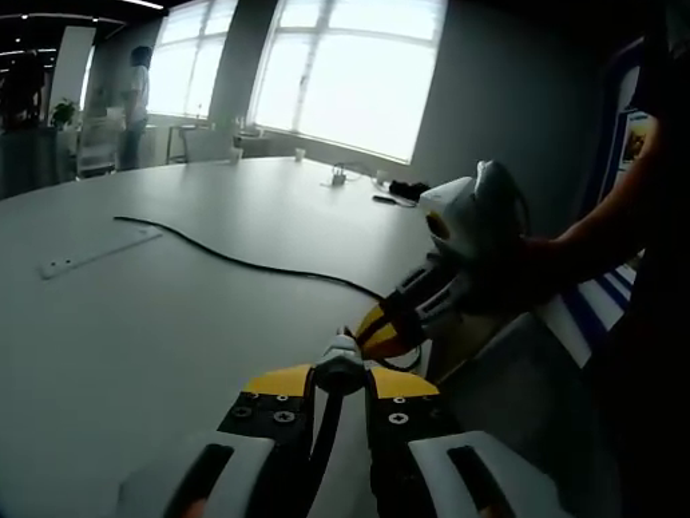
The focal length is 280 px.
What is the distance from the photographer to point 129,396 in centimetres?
20.8

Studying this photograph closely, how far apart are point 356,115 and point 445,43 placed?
1.071 m

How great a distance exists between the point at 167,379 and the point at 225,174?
41.96 inches

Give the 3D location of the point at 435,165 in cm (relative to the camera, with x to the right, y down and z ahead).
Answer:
(74.7, -76.1, 215.3)

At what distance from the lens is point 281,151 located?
2680mm

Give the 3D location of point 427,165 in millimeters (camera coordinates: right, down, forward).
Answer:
(685, -766, 2180)

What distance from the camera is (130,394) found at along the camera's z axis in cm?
21.1

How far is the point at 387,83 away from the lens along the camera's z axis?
2119 millimetres

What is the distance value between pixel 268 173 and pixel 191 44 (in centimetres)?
335.5

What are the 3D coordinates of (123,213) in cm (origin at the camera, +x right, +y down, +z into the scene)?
(-56.7, -10.6, 55.5)

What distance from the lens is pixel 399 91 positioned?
2105mm

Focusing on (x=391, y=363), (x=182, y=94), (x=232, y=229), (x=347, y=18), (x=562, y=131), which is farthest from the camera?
(x=182, y=94)

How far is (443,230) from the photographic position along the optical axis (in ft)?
0.731

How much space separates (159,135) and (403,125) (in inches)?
117.61

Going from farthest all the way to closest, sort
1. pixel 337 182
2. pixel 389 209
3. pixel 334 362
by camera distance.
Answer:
pixel 337 182 > pixel 389 209 > pixel 334 362

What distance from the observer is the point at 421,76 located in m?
1.983

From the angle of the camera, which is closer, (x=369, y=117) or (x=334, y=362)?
(x=334, y=362)

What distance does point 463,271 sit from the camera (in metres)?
0.230

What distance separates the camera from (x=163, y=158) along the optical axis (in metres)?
3.002

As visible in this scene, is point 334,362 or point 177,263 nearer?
point 334,362

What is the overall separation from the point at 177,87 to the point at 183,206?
3741 mm

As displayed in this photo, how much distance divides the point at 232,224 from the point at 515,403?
685mm

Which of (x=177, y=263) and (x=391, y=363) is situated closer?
(x=391, y=363)
